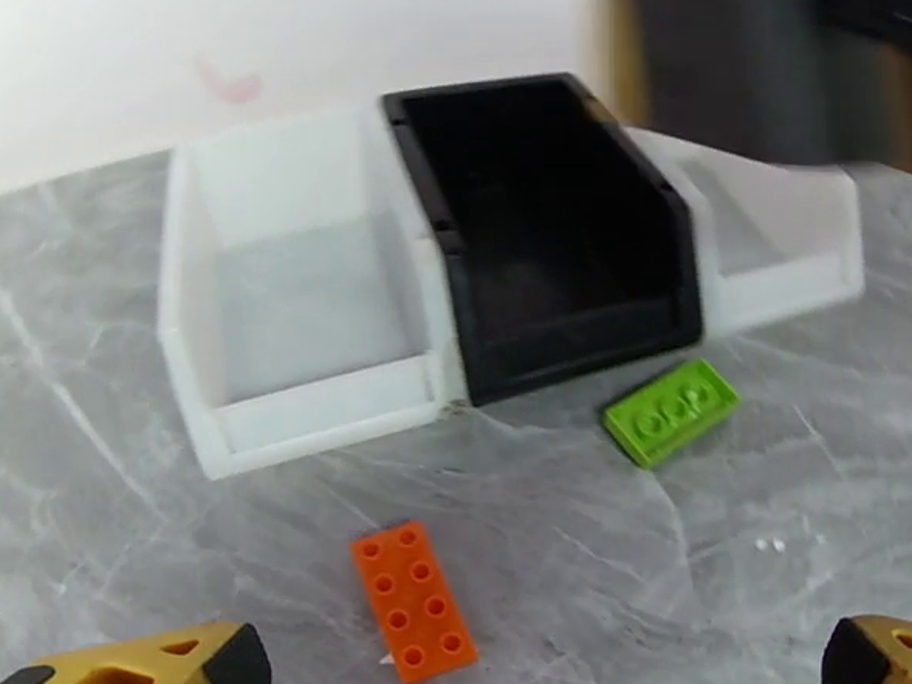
Considering the orange lego at (428, 639) and the white plastic box at (307, 333), which is farther from the gripper's fingertip position? Return JSON.
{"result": "white plastic box"}

OK, so which way does the green lego at (660, 418) need to be slid to line up with the gripper, left or right in this view? Return JSON.
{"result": "left"}

Say whether the orange lego at (428, 639) appears up or down from the green lego at (660, 418) in the image. Return JSON.
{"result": "down"}

